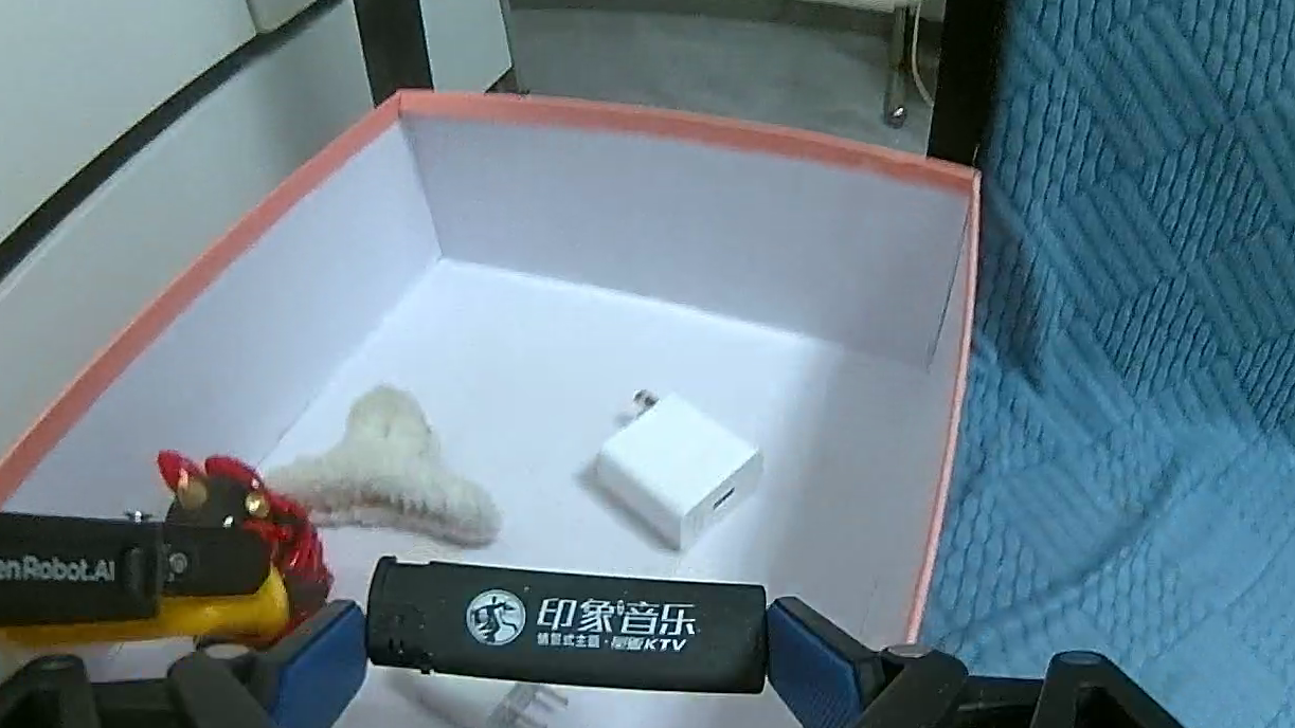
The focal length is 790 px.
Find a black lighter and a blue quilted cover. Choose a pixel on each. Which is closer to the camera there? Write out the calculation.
Black lighter: pixel (565, 624), depth ≈ 13.8 cm
Blue quilted cover: pixel (1185, 302), depth ≈ 29.0 cm
Depths: 13.8 < 29.0
Answer: black lighter
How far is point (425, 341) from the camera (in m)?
0.428
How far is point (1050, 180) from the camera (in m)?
0.285
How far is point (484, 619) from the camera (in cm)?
13.9
